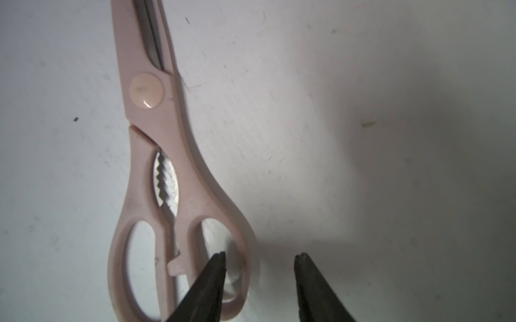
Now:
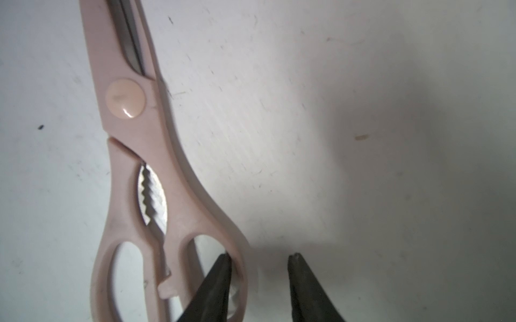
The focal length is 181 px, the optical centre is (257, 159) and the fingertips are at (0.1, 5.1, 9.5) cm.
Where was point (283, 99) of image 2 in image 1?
[290, 90]
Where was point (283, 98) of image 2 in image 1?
[290, 88]
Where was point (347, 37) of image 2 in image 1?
[352, 28]
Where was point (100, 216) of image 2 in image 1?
[121, 198]
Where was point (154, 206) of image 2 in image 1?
[167, 190]
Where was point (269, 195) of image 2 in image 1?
[279, 180]
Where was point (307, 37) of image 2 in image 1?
[312, 30]
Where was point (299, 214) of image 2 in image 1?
[307, 199]
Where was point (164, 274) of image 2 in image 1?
[174, 253]
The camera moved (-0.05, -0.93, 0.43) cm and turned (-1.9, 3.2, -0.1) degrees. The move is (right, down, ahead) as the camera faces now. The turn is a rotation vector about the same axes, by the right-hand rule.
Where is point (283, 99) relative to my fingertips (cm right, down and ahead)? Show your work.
Same point in image 1: (290, 90)
Lens distortion: small
With the camera's turn undone = (290, 90) rotated by (1.9, -3.2, 0.1) degrees = (280, 84)
Parallax in y = 84 - 99 = -15 px
Pixels from centre = 84 - 159 = -75 px
Depth = (focal length * move down - pixels from centre * move ahead) / parallax = (181 * (-0.93) - (-75) * 0.43) / (-15) = (-168.33 - (-32.25)) / (-15) = -136.08 / (-15) = 9.1 cm
Right of the camera: about 1.3 cm
Down from the camera: about -2.8 cm
From the fingertips = (right, down, depth) - fingertips = (1.3, -2.8, 9.1) - (0.1, 5.1, 9.5) = (1.2, -7.9, -0.4) cm
Would closing now pinch that exact spot? no
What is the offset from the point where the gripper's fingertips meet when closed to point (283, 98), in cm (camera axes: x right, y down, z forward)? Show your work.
Same point in image 1: (290, 88)
Lens distortion: small
With the camera's turn undone = (290, 88) rotated by (1.9, -3.2, 0.1) degrees = (280, 82)
Parallax in y = 82 - 98 = -16 px
Pixels from centre = 82 - 159 = -77 px
Depth = (focal length * move down - pixels from centre * move ahead) / parallax = (181 * (-0.93) - (-77) * 0.43) / (-16) = (-168.33 - (-33.11)) / (-16) = -135.22 / (-16) = 8.5 cm
Right of the camera = (x - centre x) * depth / focal length = (283 - 257) * 8.5 / 181 = 1.2 cm
Down from the camera = (y - centre y) * depth / focal length = (98 - 159) * 8.5 / 181 = -2.9 cm
From the fingertips = (right, down, depth) - fingertips = (1.2, -2.9, 8.5) - (0.1, 5.1, 9.5) = (1.1, -8.0, -1.0) cm
Would closing now pinch that exact spot? no
